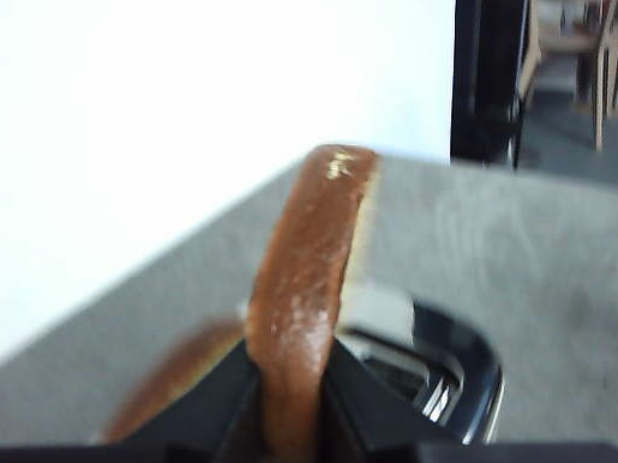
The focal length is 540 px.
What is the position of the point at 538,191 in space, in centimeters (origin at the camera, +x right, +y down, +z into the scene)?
(32.9, -5.8, 80.0)

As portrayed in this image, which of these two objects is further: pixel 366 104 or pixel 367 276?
pixel 366 104

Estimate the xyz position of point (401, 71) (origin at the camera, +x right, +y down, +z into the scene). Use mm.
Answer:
(208, -363, 1241)

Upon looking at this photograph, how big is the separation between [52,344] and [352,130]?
0.72 metres

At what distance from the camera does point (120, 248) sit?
27.50 inches

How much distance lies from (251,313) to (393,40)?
1161mm

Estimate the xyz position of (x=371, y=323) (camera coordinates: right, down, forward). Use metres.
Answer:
(0.036, 0.053, 0.313)

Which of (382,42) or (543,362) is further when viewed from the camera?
(382,42)

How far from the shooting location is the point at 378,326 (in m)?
0.31

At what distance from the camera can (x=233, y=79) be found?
0.79m

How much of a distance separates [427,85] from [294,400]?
4.544 feet

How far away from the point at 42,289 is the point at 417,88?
3.326 ft

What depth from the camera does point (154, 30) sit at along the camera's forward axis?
2.153 ft

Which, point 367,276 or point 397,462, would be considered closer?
point 397,462

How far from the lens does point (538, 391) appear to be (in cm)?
49.2

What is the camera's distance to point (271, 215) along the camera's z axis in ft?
2.70

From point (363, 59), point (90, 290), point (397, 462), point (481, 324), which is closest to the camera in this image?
point (397, 462)

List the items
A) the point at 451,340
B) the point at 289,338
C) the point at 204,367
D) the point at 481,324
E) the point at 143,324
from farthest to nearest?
the point at 143,324, the point at 481,324, the point at 451,340, the point at 204,367, the point at 289,338

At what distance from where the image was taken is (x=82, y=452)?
2.20 inches

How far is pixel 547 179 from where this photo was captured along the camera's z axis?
82.6cm

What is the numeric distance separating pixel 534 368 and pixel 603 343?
0.253 ft

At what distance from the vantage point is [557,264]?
2.128ft

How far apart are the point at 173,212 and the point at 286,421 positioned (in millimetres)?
689
